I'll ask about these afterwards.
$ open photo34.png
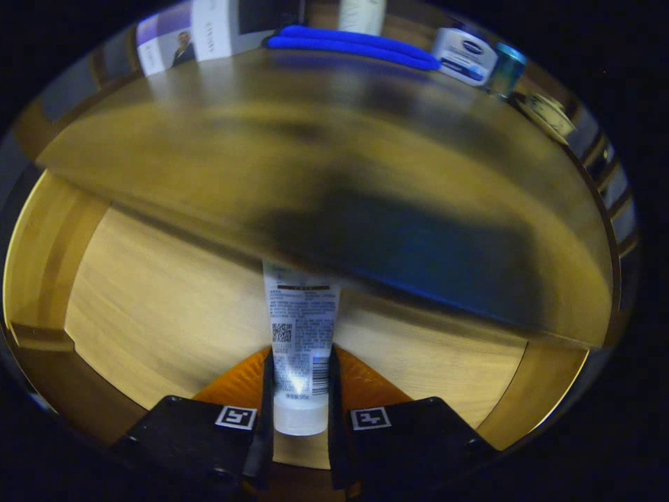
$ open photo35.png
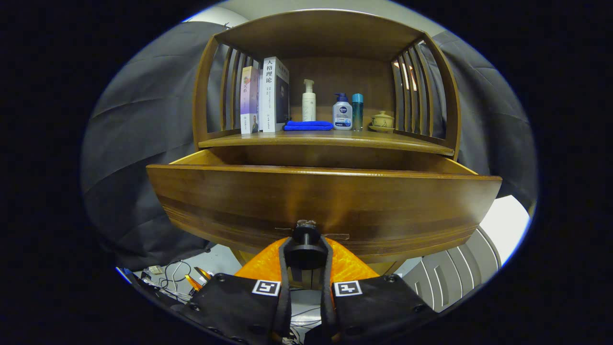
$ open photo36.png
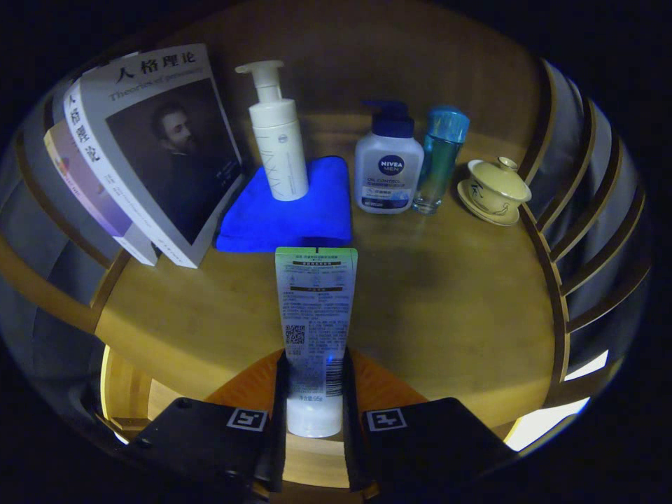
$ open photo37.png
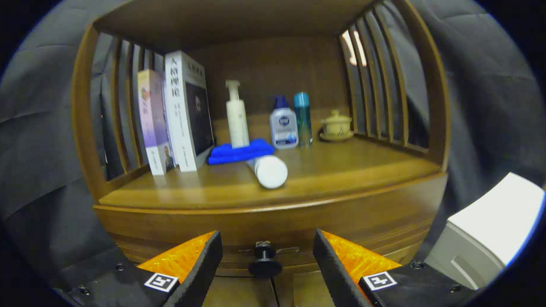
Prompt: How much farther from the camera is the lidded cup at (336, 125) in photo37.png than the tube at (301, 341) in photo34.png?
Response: 32.2 cm

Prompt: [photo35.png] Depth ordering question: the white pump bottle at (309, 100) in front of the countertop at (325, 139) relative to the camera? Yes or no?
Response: no

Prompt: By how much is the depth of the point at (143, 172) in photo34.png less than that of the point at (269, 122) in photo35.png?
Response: 21.9 cm

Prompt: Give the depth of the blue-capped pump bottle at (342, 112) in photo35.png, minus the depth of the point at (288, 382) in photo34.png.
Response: 31.7 cm

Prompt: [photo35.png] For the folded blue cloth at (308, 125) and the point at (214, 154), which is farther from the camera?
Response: the folded blue cloth at (308, 125)

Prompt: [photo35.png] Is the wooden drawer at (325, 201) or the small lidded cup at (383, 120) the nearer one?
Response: the wooden drawer

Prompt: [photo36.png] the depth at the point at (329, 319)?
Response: 11.0 cm

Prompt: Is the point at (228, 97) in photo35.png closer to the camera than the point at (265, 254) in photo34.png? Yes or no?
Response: no

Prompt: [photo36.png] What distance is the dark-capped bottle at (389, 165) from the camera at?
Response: 19.7 cm

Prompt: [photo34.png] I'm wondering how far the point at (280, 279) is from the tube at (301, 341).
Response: 4.2 cm

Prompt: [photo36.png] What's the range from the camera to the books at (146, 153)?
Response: 11.5 cm

